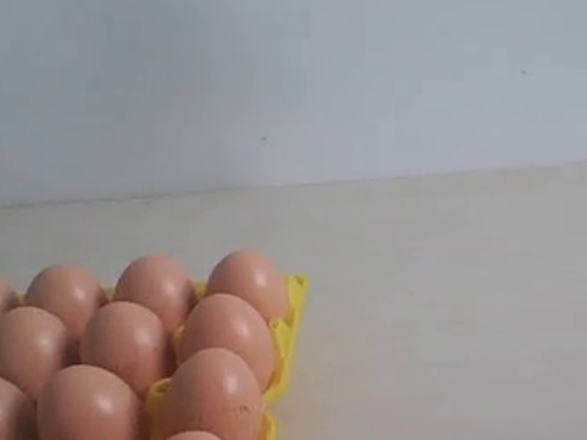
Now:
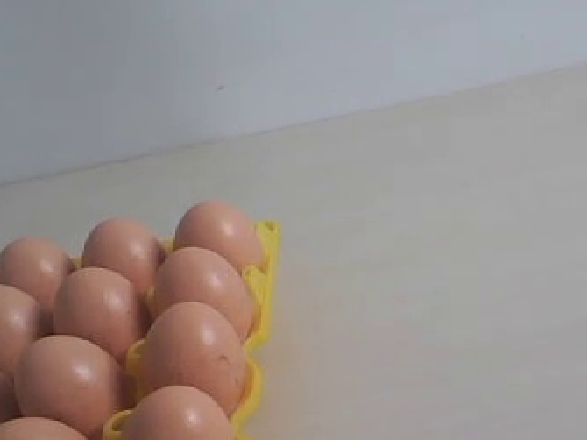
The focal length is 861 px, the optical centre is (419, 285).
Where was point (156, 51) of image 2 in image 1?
[209, 96]
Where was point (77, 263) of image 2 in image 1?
[110, 295]
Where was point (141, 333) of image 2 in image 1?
[165, 372]
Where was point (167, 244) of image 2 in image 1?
[199, 286]
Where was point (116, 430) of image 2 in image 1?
out of view
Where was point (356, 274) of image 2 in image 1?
[378, 336]
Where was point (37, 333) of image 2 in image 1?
[64, 360]
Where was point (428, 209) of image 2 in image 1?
[455, 280]
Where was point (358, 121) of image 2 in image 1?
[394, 185]
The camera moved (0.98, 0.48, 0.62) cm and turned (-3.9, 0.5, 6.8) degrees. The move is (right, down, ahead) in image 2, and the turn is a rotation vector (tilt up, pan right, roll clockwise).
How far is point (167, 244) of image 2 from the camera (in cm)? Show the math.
Same point in image 1: (199, 286)
Lens distortion: small
Without the rotation = (199, 286) rotated by (3.9, -0.5, -6.8) degrees = (189, 254)
Disparity in x = 189 - 167 = 22 px
Pixels from centre = 189 - 419 = -230 px
Depth = (focal length · move right - pixels from centre · move ahead) / disparity = (861 · 0.98 - (-230) · 0.62) / 22 = (843.78 - (-142.6)) / 22 = 986.38 / 22 = 44.8 cm
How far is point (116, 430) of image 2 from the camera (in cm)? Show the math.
Same point in image 1: out of view, so can't triangulate
Depth ≈ 35.1 cm
